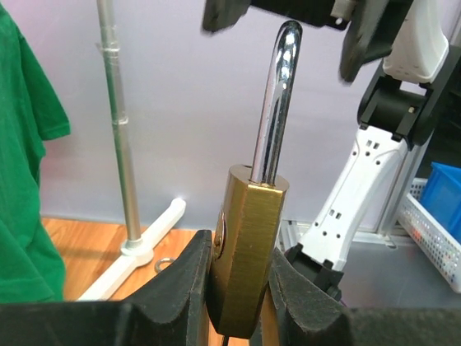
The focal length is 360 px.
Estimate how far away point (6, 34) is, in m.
0.469
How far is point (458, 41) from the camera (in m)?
0.621
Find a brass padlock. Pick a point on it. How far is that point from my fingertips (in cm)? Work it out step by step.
Where the fingertips would meet: pixel (241, 245), depth ≈ 14.9 cm
Brass padlock: pixel (255, 191), depth ≈ 9.6 cm
Ahead = object depth - fingertip depth = 9.6 - 14.9 = -5.3 cm
Right of the fingertips ≈ 0.4 cm
Down from the fingertips ≈ -2.1 cm
Straight-line distance = sqrt(ahead^2 + right^2 + down^2) = sqrt((-5.3)^2 + 0.4^2 + (-2.1)^2) = 5.7 cm
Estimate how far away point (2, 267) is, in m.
0.290
